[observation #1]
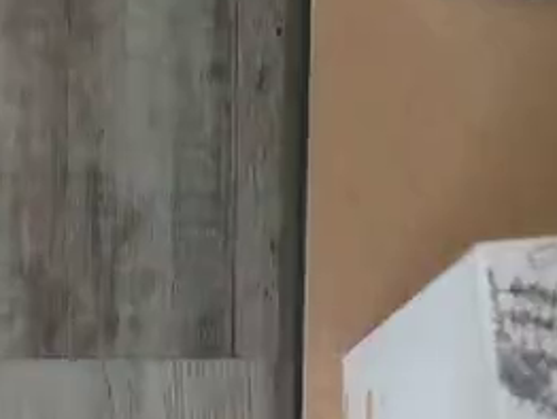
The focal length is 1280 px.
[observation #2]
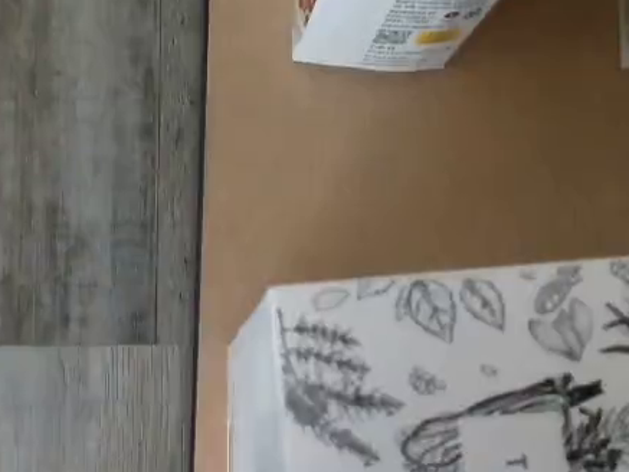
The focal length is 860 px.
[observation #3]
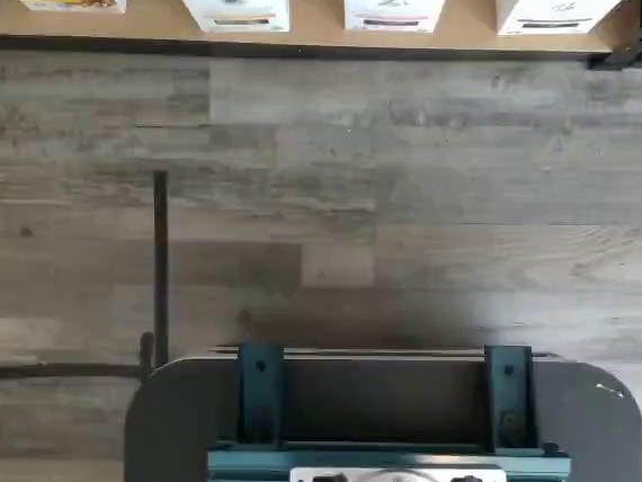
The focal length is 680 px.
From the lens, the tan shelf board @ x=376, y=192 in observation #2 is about 32.1cm away.
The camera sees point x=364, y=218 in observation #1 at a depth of 34.8cm.
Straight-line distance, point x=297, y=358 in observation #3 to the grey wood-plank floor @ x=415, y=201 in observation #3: 39.6cm.
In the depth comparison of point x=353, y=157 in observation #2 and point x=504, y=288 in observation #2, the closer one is point x=504, y=288 in observation #2.
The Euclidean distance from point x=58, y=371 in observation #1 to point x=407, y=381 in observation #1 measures 20.5cm.
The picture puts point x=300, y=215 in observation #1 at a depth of 42.1cm.
